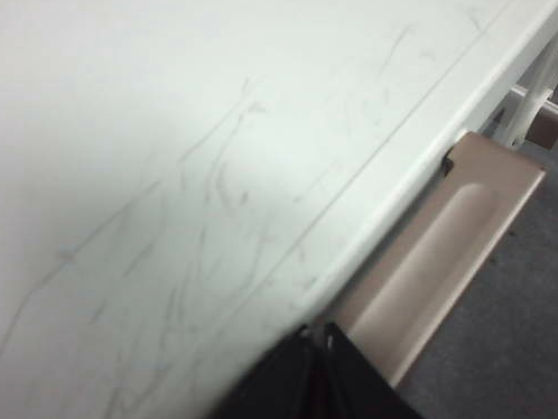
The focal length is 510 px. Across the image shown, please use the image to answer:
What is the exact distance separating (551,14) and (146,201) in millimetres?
139

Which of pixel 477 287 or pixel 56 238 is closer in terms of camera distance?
pixel 56 238

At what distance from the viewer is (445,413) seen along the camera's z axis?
0.290 meters

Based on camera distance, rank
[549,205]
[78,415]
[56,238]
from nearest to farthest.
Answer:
1. [78,415]
2. [56,238]
3. [549,205]

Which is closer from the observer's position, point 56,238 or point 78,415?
point 78,415

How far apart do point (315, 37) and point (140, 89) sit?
56 mm

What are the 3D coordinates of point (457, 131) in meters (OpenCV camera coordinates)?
(0.052, -0.023, 0.145)

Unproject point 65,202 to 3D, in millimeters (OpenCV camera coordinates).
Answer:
(-56, -2, 140)

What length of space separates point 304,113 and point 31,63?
3.41 inches

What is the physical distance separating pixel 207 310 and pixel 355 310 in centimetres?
3.8

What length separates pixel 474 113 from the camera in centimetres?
15.0

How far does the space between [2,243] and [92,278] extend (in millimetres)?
27

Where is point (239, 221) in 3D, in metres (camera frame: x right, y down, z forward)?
(-0.010, 0.003, 0.133)

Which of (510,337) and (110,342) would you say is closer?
(110,342)

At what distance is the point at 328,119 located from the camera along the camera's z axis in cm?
14.5

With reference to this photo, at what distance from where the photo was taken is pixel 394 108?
14.4cm

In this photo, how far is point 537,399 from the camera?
28.7cm

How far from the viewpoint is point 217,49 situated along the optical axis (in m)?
0.161

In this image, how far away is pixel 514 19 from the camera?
0.155 meters

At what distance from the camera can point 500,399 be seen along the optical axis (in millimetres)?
290

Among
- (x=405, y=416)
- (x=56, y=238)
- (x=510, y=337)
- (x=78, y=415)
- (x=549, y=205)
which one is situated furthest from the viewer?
(x=549, y=205)

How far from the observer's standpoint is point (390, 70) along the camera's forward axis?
0.151 metres

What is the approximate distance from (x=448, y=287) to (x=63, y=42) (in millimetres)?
139
